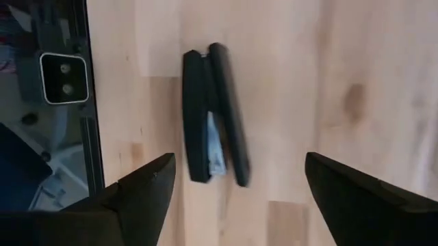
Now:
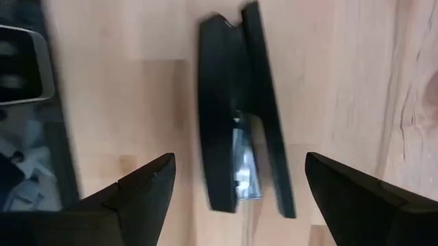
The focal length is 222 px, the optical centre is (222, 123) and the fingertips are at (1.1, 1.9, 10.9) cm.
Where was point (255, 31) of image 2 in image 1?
[217, 61]
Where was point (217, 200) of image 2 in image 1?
[195, 174]
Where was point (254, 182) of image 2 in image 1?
[220, 161]
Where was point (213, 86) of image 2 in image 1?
[192, 96]
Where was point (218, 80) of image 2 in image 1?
[195, 92]
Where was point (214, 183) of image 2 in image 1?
[193, 162]
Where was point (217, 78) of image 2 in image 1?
[194, 91]
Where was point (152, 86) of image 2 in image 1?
[155, 94]
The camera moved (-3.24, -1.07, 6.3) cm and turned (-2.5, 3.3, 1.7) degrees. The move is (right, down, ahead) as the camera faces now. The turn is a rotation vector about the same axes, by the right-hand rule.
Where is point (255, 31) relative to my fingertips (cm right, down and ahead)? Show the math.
Same point in image 1: (217, 61)
Lens distortion: small
Corrected for the turn = (217, 61) rotated by (2.5, -3.3, -1.7) degrees = (202, 51)
Parallax in x = 202 − 255 = -53 px
Pixels from centre = 202 − 222 = -20 px
Depth = (focal length × move right − pixels from centre × move ahead) / parallax = (222 × (-3.24) − (-20) × 6.3) / (-53) = (-719.28 − (-126)) / (-53) = -593.28 / (-53) = 11.2 cm
Right of the camera = (x − centre x) × depth / focal length = (255 − 222) × 11.2 / 222 = 1.7 cm
Down from the camera = (y − centre y) × depth / focal length = (31 − 123) × 11.2 / 222 = -4.6 cm
From the fingertips = (right, down, depth) − fingertips = (1.7, -4.6, 11.2) − (1.1, 1.9, 10.9) = (0.6, -6.5, 0.3) cm
Would the fingertips close on that exact spot? no
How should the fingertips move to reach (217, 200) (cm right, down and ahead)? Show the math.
Same point in image 1: (195, 174)
Lens distortion: small
Corrected for the turn = (195, 174) rotated by (2.5, -3.3, -1.7) degrees = (184, 165)
Parallax in y = 165 − 200 = -35 px
Pixels from centre = 165 − 123 = 42 px
Depth = (focal length × move down − pixels from centre × move ahead) / parallax = (222 × (-1.07) − 42 × 6.3) / (-35) = (-237.54 − 264.6) / (-35) = -502.14 / (-35) = 14.3 cm
Right of the camera = (x − centre x) × depth / focal length = (217 − 222) × 14.3 / 222 = -0.3 cm
Down from the camera = (y − centre y) × depth / focal length = (200 − 123) × 14.3 / 222 = 5.0 cm
From the fingertips = (right, down, depth) − fingertips = (-0.3, 5.0, 14.3) − (1.1, 1.9, 10.9) = (-1.4, 3.1, 3.4) cm
Would the fingertips close on that exact spot? no
